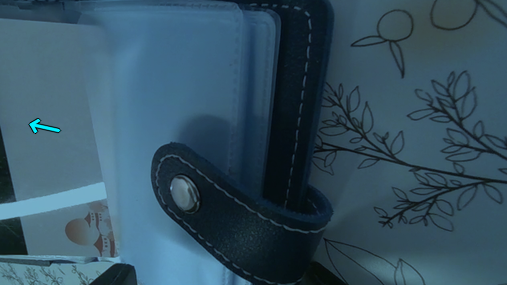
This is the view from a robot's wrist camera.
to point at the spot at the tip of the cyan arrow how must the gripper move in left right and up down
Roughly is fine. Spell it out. Six centimetres left / four centimetres up
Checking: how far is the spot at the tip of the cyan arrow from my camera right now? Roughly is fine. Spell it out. Ten centimetres
